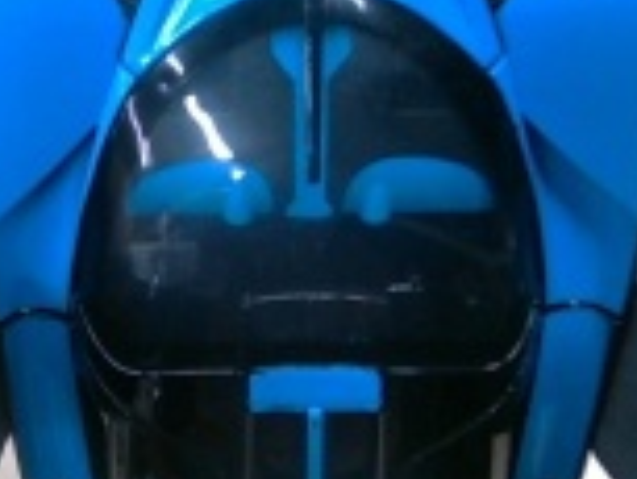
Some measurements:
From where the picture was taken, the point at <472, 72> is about 6.9 cm away.
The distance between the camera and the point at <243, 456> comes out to 7.4 cm.
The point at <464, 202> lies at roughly 7.2 cm from the camera.
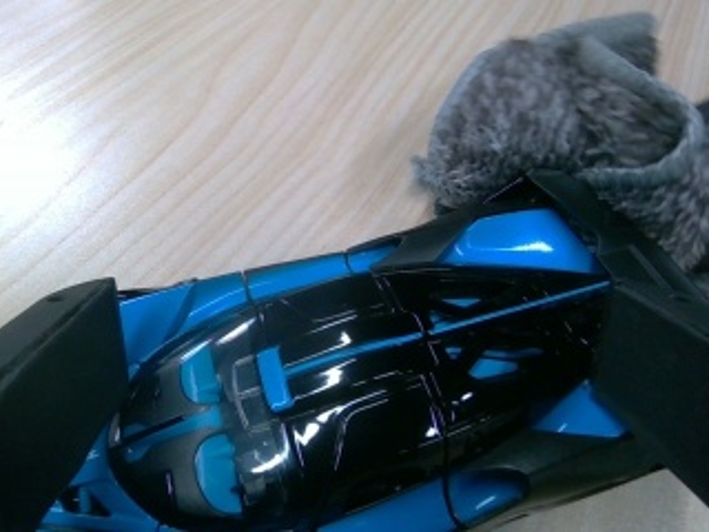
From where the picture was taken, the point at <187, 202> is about 14.7 cm away.
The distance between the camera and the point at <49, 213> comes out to 13.8 cm.
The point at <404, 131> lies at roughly 17.7 cm from the camera.
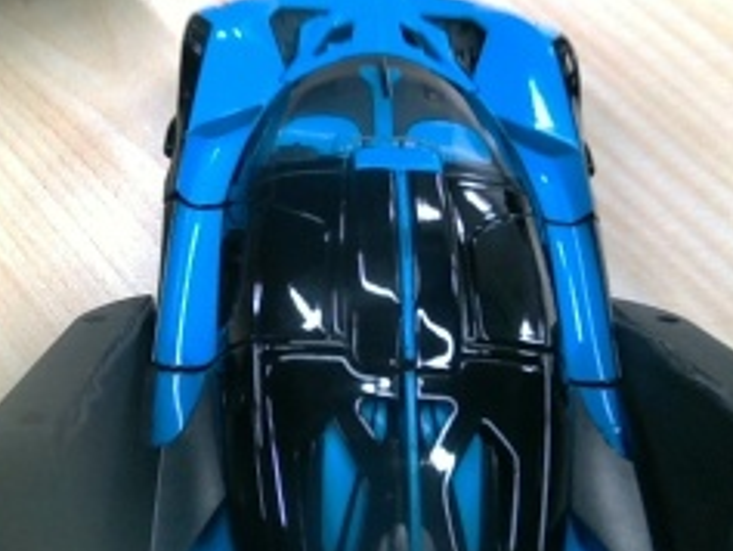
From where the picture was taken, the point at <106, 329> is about 8.0 cm away.
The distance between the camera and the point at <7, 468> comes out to 6.0 cm.
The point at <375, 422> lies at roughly 7.1 cm from the camera.
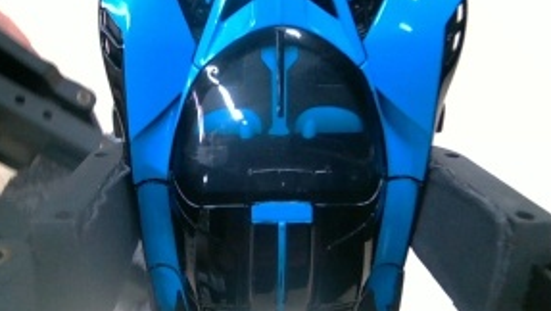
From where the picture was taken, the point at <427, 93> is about 7.3 cm away.
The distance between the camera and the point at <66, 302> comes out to 6.3 cm.
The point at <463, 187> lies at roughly 7.7 cm from the camera.
